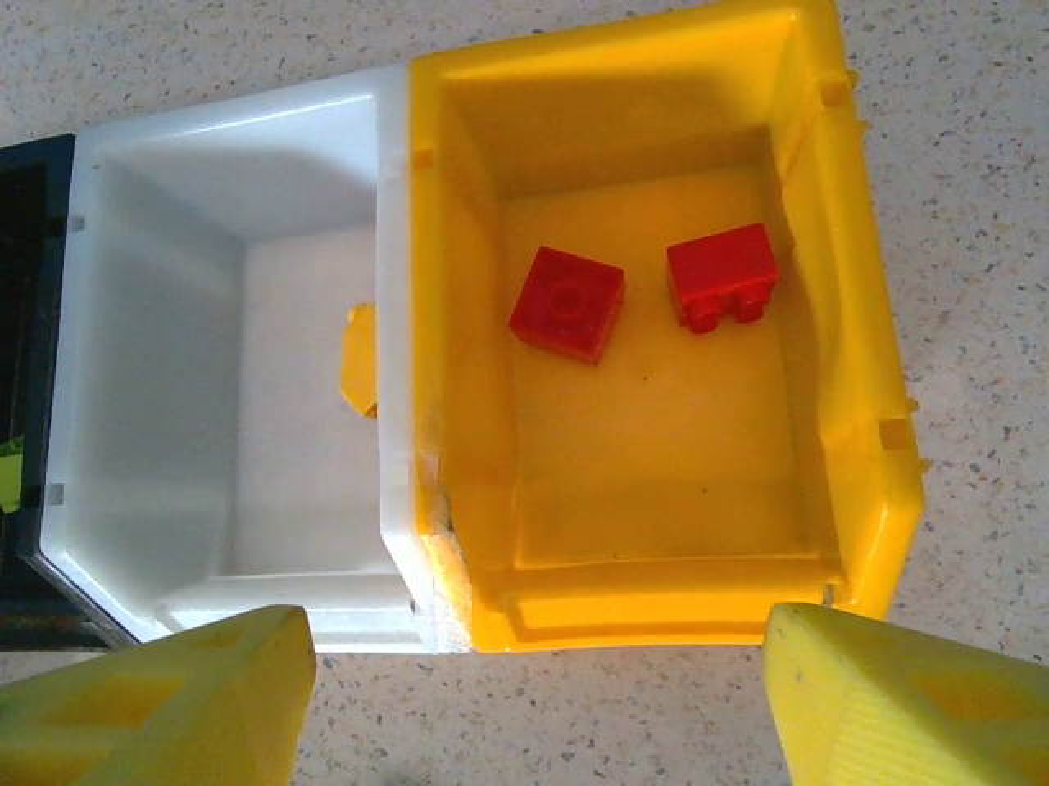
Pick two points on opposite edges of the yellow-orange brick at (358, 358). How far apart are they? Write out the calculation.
Physical span ≈ 3.9 cm
Endpoints: (358, 305), (358, 413)
Span in pixels = 413 - 305 = 108 px
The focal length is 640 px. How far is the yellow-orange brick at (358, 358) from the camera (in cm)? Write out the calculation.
Distance from the camera = focal length × physical span / span in pixels = 640 × 3.9 / 108 = 23.1 cm
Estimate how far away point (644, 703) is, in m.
0.221
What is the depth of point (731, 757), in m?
0.213
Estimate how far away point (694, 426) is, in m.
0.229
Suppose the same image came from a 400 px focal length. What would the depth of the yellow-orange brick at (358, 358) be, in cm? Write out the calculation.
Distance from the camera = focal length × physical span / span in pixels = 400 × 3.9 / 108 = 14.4 cm
